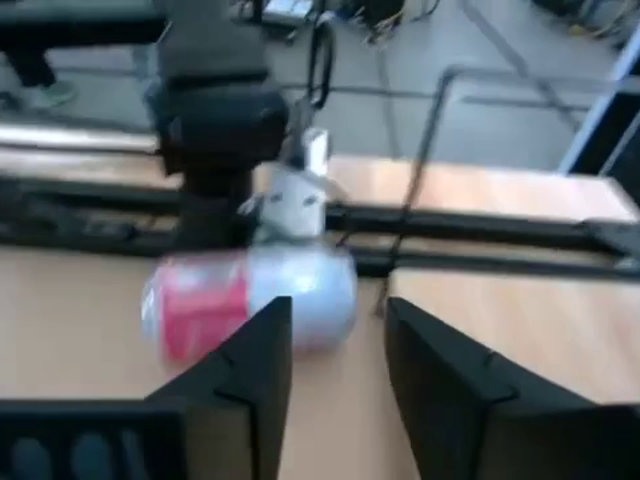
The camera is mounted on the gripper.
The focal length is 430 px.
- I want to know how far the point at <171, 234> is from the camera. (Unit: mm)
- The point at <171, 234> sits about 341 mm away.
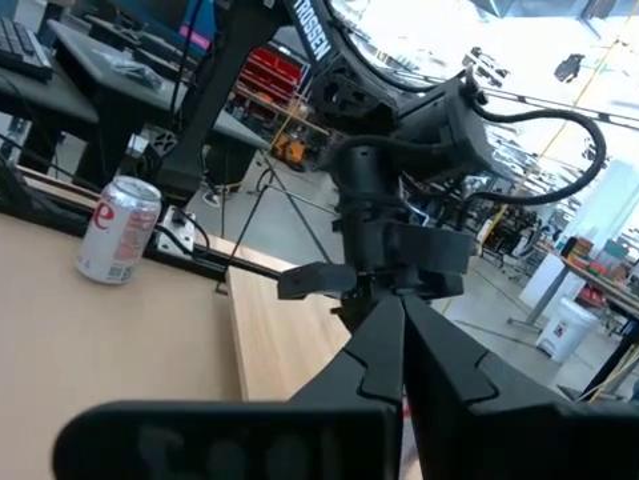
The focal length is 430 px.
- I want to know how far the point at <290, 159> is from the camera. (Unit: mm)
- The point at <290, 159> sits about 4827 mm away.
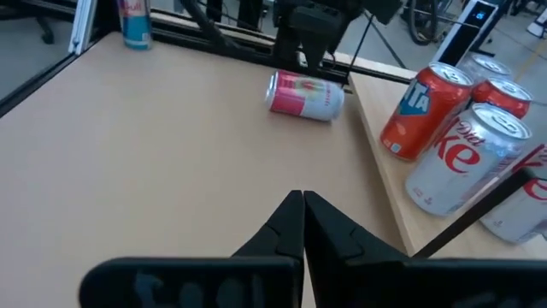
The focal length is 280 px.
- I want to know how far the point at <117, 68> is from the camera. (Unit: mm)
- The point at <117, 68> sits about 475 mm away.
